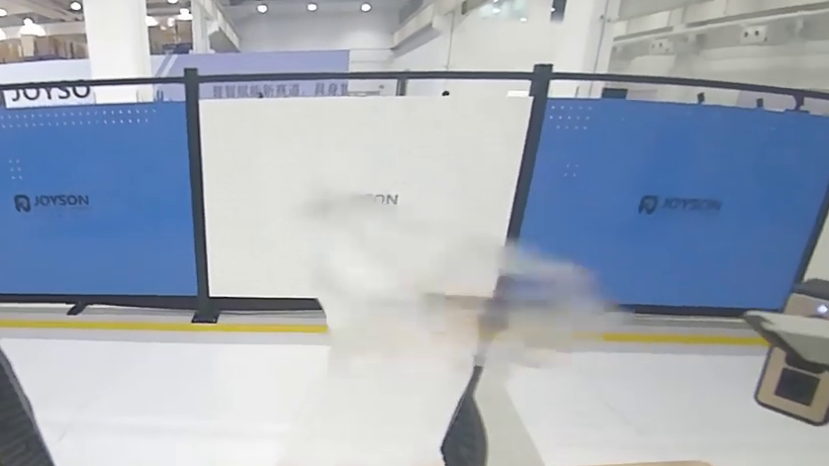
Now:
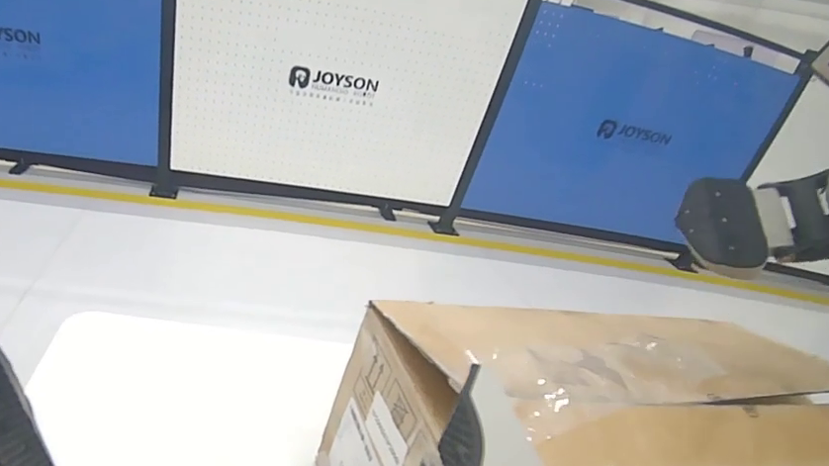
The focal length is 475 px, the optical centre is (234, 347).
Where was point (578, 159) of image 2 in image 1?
[626, 238]
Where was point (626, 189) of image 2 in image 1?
[687, 261]
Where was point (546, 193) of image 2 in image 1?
[599, 276]
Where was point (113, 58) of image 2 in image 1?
[151, 207]
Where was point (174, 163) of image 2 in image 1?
[213, 291]
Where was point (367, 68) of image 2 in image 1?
[387, 184]
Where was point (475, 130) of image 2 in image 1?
[507, 225]
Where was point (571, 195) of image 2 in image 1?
[627, 275]
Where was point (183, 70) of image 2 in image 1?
[214, 209]
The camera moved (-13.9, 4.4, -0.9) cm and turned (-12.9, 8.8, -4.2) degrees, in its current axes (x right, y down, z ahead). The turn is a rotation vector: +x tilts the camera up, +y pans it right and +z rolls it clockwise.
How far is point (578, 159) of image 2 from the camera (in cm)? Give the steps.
In image 1: (626, 238)
Lens distortion: too large to triangulate
Depth by eye ≈ 228.3 cm
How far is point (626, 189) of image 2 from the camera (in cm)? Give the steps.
In image 1: (687, 261)
Lens distortion: too large to triangulate
Depth by eye ≈ 235.7 cm
